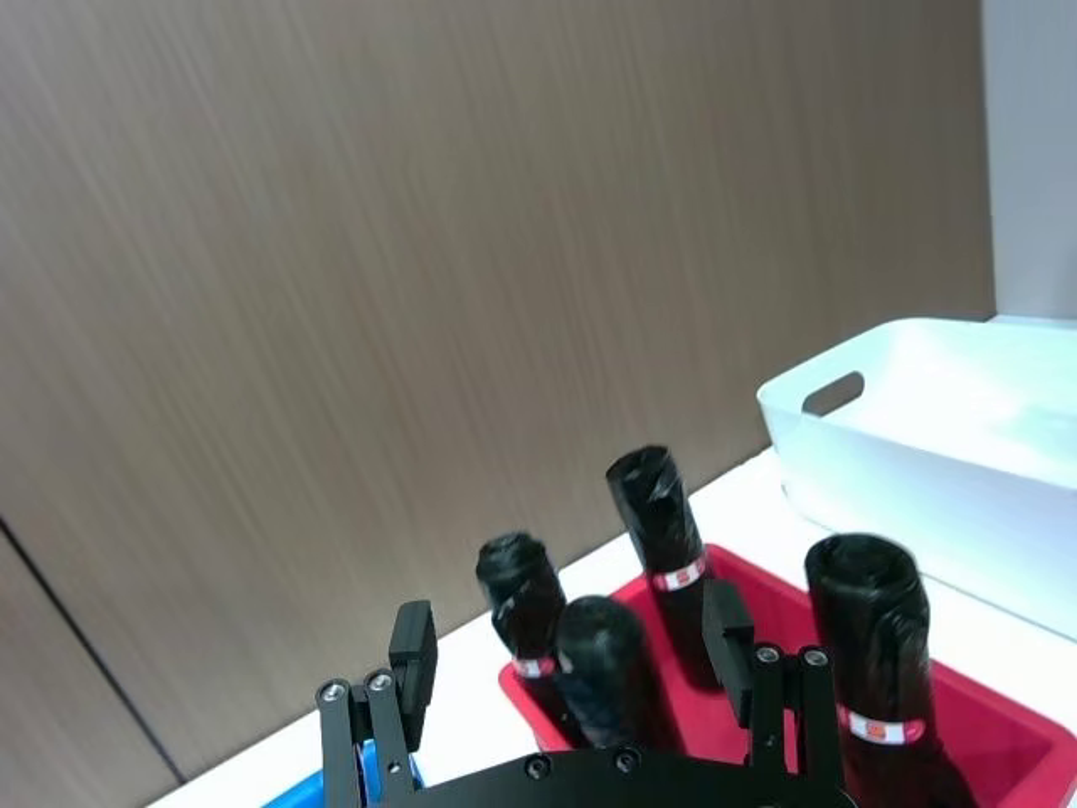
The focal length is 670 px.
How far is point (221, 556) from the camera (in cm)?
47.2
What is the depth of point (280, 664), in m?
0.505
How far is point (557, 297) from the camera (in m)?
0.556
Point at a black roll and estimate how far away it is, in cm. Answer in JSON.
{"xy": [611, 685], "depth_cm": 26.5}
